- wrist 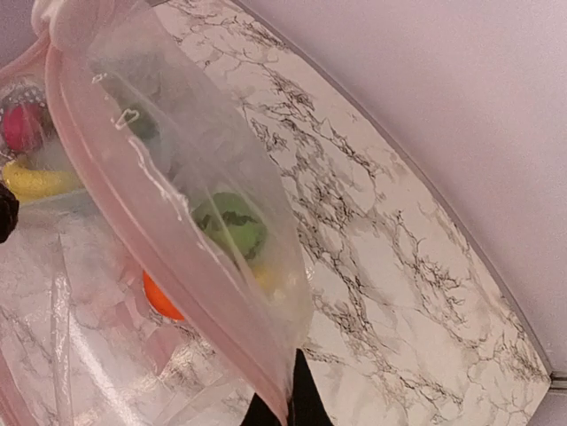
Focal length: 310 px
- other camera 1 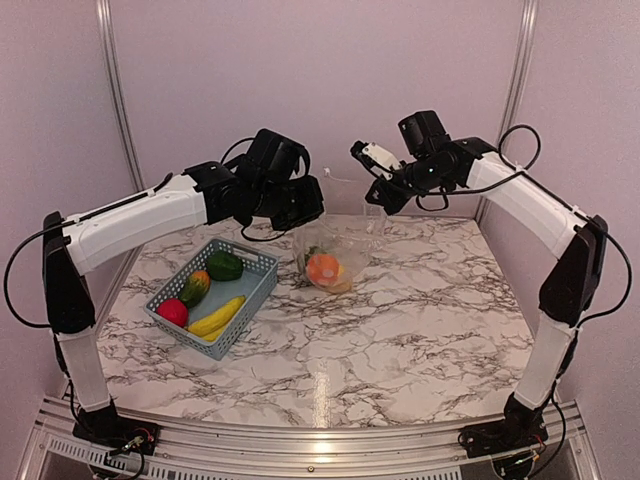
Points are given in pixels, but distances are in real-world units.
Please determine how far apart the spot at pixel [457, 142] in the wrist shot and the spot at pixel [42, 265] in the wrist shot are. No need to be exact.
61 cm
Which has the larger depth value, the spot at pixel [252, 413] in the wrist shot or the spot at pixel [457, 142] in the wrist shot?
The spot at pixel [457, 142] in the wrist shot
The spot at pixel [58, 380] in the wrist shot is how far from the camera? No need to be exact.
28 cm
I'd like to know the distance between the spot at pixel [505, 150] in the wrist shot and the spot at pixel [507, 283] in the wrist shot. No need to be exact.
23 cm
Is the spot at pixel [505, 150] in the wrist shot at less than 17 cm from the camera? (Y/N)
N
